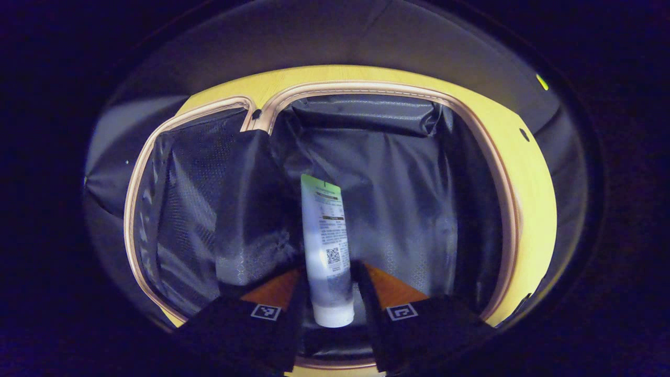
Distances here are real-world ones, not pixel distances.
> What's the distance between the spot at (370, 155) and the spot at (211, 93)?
39.2 centimetres.
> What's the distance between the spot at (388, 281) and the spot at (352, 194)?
10.5 centimetres.
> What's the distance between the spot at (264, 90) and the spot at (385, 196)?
28.4 centimetres.
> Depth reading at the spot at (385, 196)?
17.7 centimetres.
